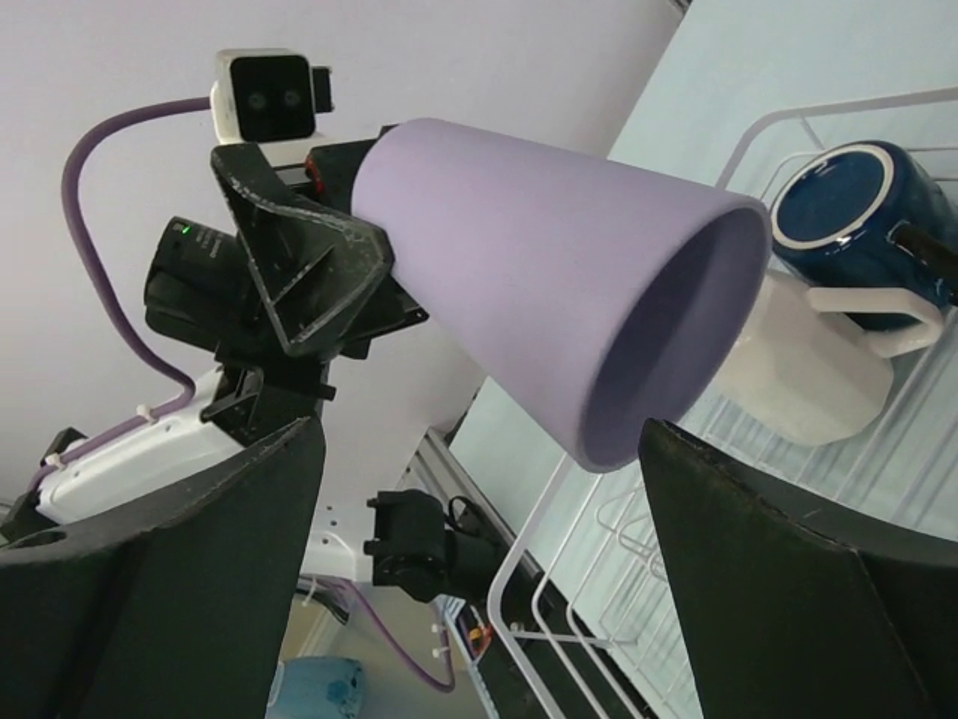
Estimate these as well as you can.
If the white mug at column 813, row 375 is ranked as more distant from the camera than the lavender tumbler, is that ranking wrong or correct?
Correct.
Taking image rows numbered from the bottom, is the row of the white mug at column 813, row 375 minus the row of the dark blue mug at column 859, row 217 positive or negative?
Negative.
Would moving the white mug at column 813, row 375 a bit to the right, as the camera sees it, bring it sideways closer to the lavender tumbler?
No.
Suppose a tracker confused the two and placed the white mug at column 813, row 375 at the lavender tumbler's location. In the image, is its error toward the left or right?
Left.
